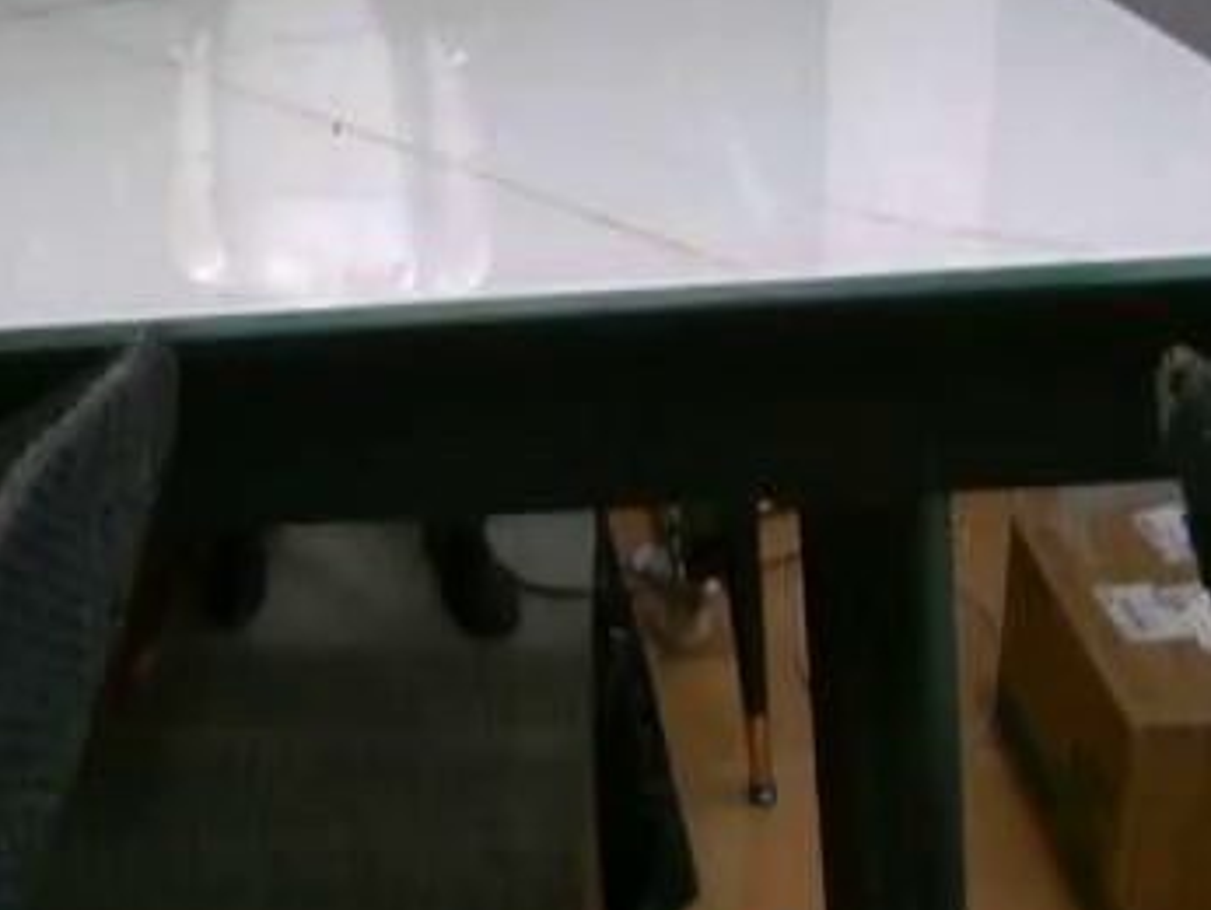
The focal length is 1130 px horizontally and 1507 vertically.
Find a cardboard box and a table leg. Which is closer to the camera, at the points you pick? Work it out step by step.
Cardboard box: pixel (1177, 782), depth ≈ 97.7 cm
Table leg: pixel (876, 565), depth ≈ 32.1 cm
Compare the depths: 32.1 < 97.7
Closer to the camera: table leg
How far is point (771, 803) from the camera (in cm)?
120.5
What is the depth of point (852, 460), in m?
0.248
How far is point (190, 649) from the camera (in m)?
1.283
